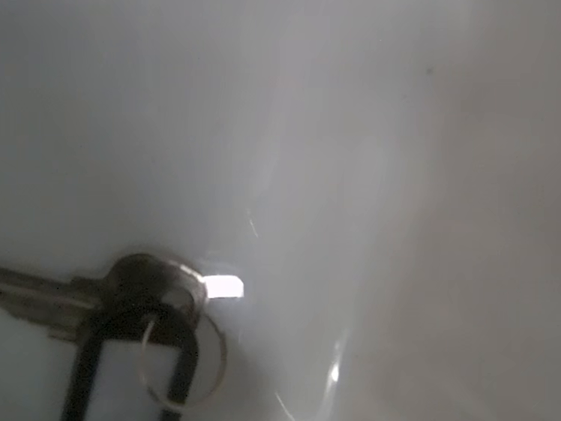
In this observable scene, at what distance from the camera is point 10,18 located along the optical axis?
6.6cm

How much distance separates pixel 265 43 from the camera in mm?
82

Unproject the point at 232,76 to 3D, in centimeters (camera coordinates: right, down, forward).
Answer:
(-0.8, -2.0, 8.2)

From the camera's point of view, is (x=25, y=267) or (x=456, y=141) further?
(x=456, y=141)

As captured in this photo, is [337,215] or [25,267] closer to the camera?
[25,267]

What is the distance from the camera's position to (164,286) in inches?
3.46

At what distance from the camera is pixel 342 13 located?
0.086m

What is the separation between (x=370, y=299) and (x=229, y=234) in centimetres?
3.6

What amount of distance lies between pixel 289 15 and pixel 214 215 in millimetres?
33

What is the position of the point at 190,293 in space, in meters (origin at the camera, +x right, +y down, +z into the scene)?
(-0.017, 0.014, 0.091)

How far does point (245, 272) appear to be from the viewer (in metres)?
0.095

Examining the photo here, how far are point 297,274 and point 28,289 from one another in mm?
49

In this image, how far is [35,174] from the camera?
0.074 meters

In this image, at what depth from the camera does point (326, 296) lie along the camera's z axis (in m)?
0.104

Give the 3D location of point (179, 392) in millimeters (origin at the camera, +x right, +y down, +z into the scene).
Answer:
(-19, 32, 91)

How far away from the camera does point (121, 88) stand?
0.075 metres

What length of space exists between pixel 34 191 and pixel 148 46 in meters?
0.028

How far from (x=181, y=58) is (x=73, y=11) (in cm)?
1.7

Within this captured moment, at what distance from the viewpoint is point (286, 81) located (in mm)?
86
